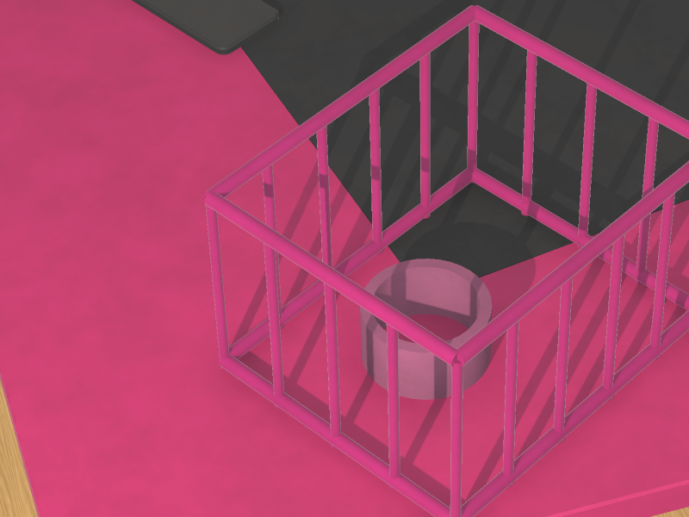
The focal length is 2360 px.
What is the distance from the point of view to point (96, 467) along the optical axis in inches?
63.89

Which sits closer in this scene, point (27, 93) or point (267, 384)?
point (267, 384)

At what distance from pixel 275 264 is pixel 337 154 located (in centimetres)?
30.2

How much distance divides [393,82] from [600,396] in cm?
38.4

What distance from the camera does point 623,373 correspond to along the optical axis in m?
1.654

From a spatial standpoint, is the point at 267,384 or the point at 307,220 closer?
the point at 267,384

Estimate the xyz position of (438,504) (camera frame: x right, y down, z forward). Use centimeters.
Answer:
(6.3, 16.4, 157.4)

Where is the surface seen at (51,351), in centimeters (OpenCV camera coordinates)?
(-21.2, 6.7, 170.2)

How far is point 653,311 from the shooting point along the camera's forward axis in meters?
1.650

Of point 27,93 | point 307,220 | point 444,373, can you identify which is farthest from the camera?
point 27,93

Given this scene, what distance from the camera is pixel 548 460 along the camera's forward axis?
1.617 m

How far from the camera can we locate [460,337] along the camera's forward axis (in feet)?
5.363

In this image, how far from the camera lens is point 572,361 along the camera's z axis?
168.2cm

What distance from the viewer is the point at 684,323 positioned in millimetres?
1688

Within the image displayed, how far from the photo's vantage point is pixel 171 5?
197.3 cm

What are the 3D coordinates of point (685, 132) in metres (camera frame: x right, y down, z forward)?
(0.231, -0.086, 1.604)

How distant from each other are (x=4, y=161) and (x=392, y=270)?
13.98 inches

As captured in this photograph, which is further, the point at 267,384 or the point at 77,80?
the point at 77,80

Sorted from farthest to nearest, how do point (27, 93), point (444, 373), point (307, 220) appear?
point (27, 93), point (307, 220), point (444, 373)

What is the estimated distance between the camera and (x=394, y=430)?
155.7 centimetres

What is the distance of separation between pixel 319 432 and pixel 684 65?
1.618ft

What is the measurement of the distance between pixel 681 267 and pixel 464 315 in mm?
173

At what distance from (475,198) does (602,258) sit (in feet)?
0.385
